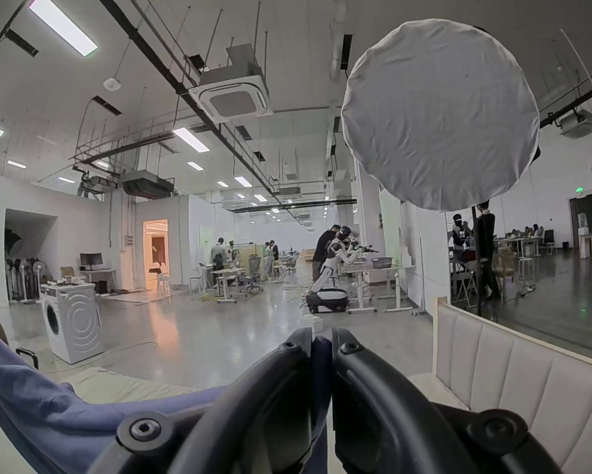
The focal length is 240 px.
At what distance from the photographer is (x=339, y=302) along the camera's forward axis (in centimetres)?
391.0

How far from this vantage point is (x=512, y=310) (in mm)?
2509

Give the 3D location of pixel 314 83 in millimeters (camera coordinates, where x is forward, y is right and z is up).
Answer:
(5162, 370, 3768)

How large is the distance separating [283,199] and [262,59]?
13.641ft

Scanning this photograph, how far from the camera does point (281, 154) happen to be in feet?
26.01

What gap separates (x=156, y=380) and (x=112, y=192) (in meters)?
6.97

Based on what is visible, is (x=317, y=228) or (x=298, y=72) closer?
(x=298, y=72)

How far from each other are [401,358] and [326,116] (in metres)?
6.57

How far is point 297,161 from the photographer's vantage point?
786.8cm

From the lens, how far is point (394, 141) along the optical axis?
0.90 meters

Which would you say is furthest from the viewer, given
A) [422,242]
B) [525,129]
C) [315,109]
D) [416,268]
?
[315,109]

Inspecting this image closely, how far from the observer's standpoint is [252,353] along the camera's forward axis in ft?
8.49

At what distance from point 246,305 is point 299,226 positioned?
3068 mm

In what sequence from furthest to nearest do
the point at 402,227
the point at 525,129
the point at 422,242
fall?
1. the point at 402,227
2. the point at 422,242
3. the point at 525,129

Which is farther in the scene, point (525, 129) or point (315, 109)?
point (315, 109)

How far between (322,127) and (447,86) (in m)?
7.10

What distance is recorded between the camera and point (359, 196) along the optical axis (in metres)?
5.88

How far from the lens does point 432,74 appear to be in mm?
624

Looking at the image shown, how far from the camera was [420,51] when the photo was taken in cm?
58.9

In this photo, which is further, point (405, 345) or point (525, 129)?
point (405, 345)

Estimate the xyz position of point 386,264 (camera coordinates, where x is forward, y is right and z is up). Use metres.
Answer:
(3.644, 1.428, -0.450)

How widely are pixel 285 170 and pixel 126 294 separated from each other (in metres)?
6.40

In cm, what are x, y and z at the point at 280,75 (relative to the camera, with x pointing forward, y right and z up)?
(485.6, -45.9, 376.8)
